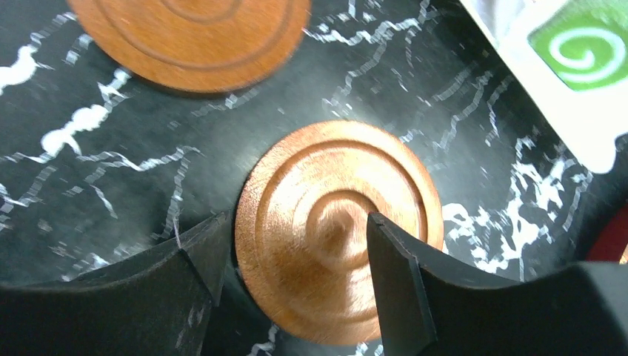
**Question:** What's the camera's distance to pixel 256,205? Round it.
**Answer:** 15 centimeters.

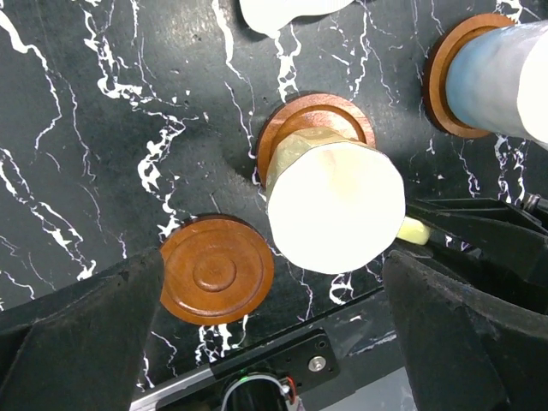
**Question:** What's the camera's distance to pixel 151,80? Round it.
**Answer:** 29 centimeters.

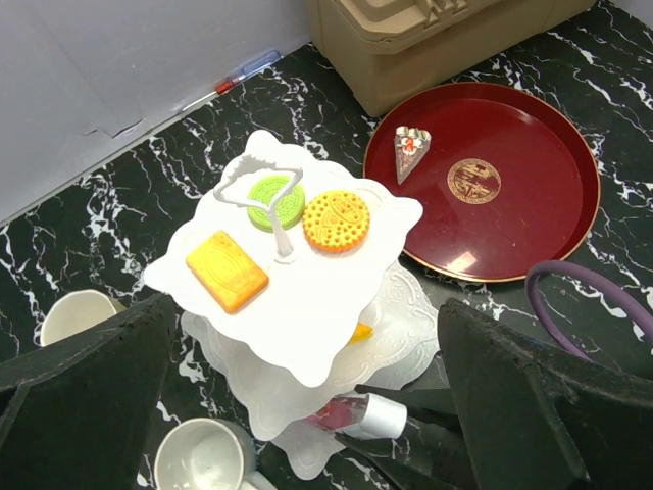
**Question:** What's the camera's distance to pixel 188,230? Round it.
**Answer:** 32 centimeters.

